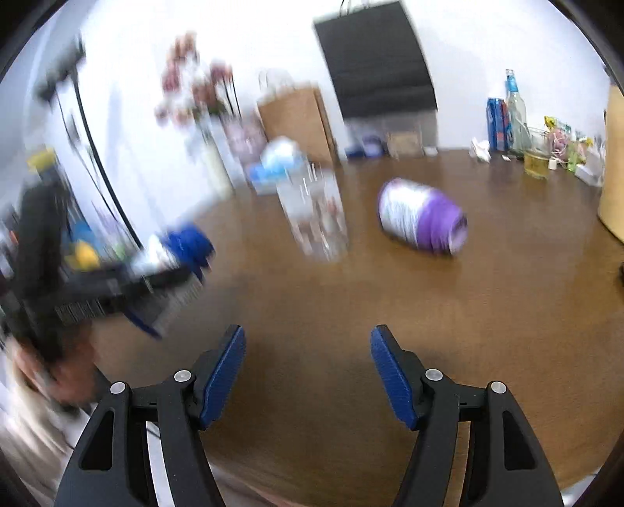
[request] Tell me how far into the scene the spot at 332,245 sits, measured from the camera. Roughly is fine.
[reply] 27 centimetres from the camera.
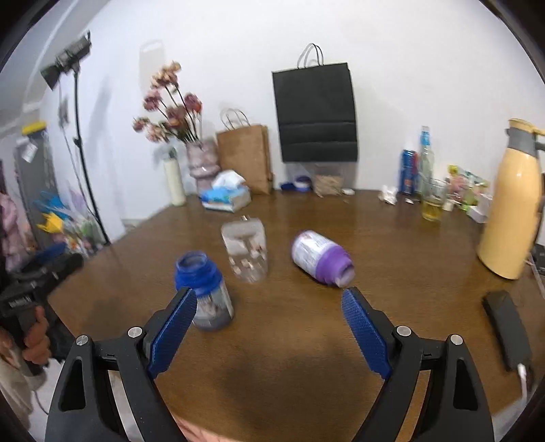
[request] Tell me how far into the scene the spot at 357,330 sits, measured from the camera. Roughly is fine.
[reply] 9 centimetres from the camera.
